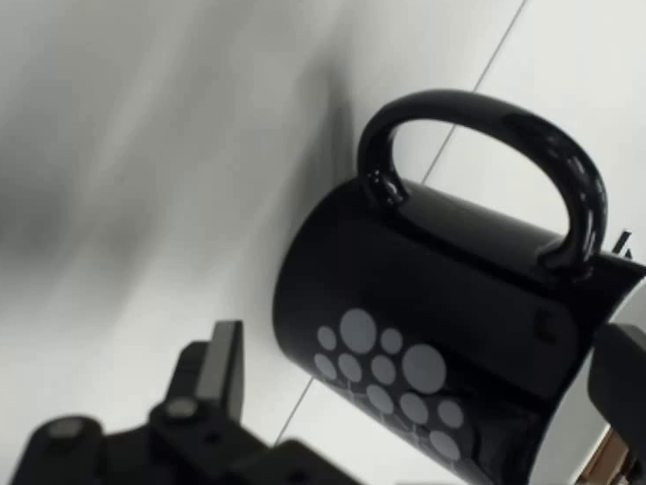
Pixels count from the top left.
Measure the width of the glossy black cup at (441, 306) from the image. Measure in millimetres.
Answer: The glossy black cup at (441, 306): about 97 millimetres.
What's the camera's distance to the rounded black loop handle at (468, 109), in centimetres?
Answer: 17.4 centimetres from the camera.
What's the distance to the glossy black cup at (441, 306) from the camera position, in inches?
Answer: Close to 7.5 inches.
